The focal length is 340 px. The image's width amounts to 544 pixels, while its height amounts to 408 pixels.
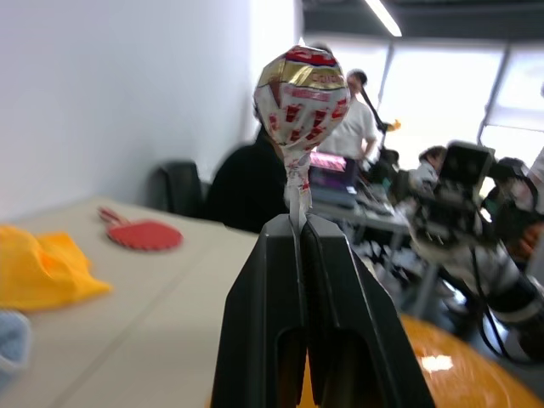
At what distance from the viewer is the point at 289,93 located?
99 mm

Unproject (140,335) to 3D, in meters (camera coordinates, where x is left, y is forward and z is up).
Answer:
(0.162, 0.412, -0.161)

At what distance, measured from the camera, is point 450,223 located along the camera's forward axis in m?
0.333

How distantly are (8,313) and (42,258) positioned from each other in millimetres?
116

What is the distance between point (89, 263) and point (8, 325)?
8.59 inches

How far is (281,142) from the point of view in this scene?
0.339ft

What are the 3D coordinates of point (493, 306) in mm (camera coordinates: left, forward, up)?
(-254, 379, -116)

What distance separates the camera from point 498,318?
384mm

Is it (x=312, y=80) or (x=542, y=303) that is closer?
(x=312, y=80)

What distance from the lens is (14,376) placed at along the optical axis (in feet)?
1.025

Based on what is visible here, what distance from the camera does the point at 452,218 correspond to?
0.332 m

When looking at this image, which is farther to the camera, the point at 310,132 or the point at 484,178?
the point at 484,178

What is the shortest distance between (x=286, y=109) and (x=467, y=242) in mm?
311

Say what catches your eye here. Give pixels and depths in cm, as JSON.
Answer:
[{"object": "pinkish-brown swirled lollipop", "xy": [301, 89], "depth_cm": 9.9}]

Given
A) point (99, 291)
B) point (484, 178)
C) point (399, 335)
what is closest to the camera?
point (399, 335)

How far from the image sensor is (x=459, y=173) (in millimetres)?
333

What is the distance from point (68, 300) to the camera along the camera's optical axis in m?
0.436
